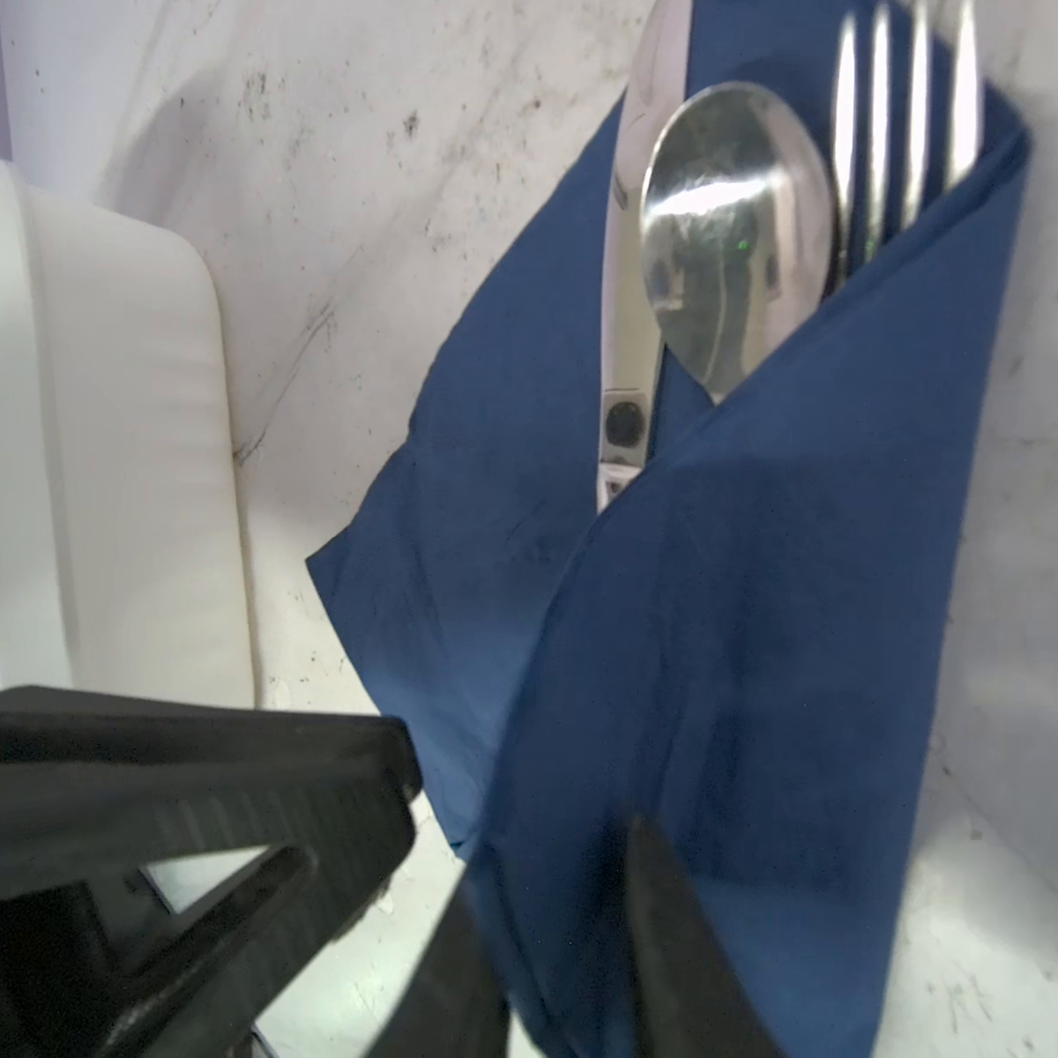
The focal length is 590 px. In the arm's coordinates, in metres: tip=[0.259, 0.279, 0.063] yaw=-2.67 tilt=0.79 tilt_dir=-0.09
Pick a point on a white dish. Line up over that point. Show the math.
White dish: at (95, 439)
Spot straight below the gripper: (694, 746)
Error right in the image ~ -0.210 m
Error up in the image ~ 0.066 m
Image right, in the arm's axes = (cos(yaw), sin(yaw)) = (cos(-2.67), sin(-2.67)) = (-0.891, -0.454)
Image up, in the arm's axes = (-sin(yaw), cos(yaw)) = (0.454, -0.891)
Move = error right * image right + error up * image up = -0.210 * (-0.891, -0.454) + 0.066 * (0.454, -0.891) = (0.217, 0.037) m
New position = tip + move = (0.259, 0.279) + (0.217, 0.037) = (0.476, 0.316) m
Distance to move = sqrt(0.217**2 + 0.037**2) = 0.220 m
Already lined up (within 0.02 m)? 0.220 >= 0.02, so no
